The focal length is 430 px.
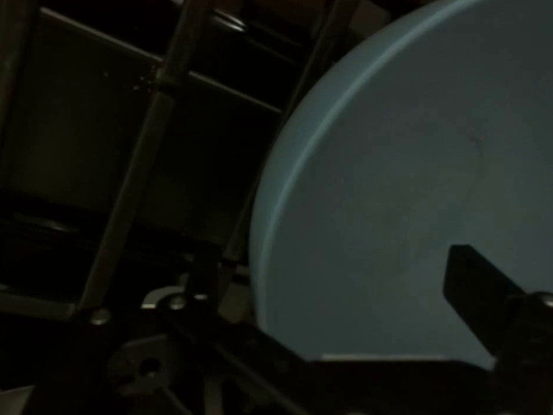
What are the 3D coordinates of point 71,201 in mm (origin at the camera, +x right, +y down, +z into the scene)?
(-94, -3, 192)

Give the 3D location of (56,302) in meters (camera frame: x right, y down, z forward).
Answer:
(-0.094, 0.041, 0.179)

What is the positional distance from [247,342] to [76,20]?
0.487 feet

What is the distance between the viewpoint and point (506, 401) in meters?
0.07

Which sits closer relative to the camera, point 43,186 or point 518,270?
point 43,186

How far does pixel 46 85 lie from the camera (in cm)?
17.2

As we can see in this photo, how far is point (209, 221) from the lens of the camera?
0.22 meters

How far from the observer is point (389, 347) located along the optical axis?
0.720 feet

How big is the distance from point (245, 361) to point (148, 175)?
10.3 centimetres

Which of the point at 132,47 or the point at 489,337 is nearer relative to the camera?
the point at 489,337

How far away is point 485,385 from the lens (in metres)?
0.08

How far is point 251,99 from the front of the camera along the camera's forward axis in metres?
0.20

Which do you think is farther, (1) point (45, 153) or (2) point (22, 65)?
(1) point (45, 153)

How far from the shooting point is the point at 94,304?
18.3 cm

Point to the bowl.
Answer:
[373, 189]

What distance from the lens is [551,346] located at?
93mm

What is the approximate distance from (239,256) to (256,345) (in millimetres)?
106

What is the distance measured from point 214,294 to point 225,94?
0.343ft
